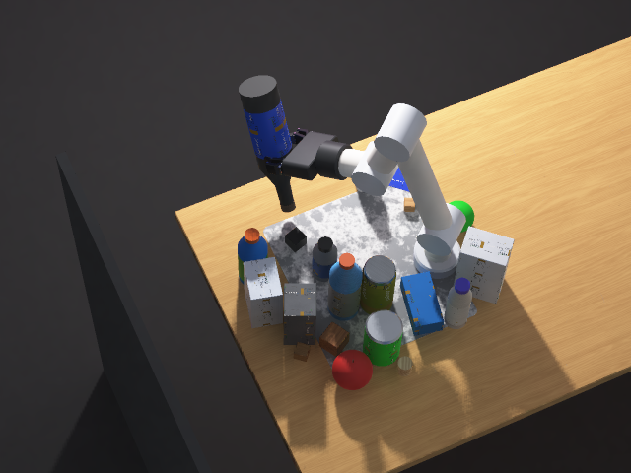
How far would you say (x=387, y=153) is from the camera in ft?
10.01

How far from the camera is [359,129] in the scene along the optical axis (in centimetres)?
427.1

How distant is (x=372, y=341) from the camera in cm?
318.0

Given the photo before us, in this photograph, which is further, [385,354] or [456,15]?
[456,15]

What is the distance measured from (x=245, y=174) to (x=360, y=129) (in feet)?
1.06

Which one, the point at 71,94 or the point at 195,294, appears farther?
the point at 71,94

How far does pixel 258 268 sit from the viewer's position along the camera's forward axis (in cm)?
322.4

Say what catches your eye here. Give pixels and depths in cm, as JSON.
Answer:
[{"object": "cylinder", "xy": [404, 366], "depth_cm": 323.2}]

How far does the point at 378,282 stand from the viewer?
10.475 feet

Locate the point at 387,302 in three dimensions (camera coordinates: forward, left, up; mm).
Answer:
(3273, -144, -130)

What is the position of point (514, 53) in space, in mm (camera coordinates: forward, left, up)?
(4397, -529, 487)

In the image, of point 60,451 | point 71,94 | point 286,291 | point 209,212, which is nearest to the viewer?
point 286,291

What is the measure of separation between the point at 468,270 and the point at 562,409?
784mm

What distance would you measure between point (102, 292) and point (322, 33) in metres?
1.43

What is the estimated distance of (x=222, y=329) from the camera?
3.99 metres

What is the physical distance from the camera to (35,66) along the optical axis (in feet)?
14.26

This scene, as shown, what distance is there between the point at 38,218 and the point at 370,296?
1.20 metres

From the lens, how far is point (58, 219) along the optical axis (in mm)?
4125
